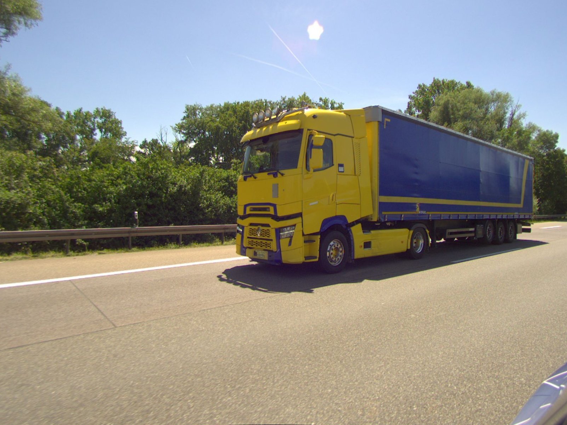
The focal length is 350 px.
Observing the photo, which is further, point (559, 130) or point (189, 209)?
point (559, 130)

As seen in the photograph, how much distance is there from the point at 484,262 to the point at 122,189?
12.7 m

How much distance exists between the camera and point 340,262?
329 inches

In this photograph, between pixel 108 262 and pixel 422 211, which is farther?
pixel 422 211

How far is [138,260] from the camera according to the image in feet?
33.0

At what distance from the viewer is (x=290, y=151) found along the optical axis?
401 inches

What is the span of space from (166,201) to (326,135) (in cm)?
956

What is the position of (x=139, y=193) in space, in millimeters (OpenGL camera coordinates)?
(-6114, 758, -14697)

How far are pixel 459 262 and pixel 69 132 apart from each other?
85.0 m

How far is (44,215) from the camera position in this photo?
1286 centimetres

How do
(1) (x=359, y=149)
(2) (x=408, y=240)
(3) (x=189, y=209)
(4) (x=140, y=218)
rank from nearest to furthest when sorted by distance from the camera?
(1) (x=359, y=149), (2) (x=408, y=240), (4) (x=140, y=218), (3) (x=189, y=209)

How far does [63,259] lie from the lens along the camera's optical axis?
1024 cm

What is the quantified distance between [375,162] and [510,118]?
69460 mm

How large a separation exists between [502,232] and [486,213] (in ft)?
7.33

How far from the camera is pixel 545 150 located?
50949mm

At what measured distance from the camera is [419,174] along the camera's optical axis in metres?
10.6

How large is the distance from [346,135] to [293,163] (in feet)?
4.67

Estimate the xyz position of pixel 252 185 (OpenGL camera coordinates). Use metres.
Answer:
(-0.83, 0.69, -9.30)

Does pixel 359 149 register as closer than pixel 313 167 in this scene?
No

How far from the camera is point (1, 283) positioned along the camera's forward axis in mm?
6891

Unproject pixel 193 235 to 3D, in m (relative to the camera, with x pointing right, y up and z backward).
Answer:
(-4.09, -1.00, -15.86)

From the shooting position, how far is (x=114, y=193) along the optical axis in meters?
13.7

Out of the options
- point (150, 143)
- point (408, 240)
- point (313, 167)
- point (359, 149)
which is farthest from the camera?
point (150, 143)
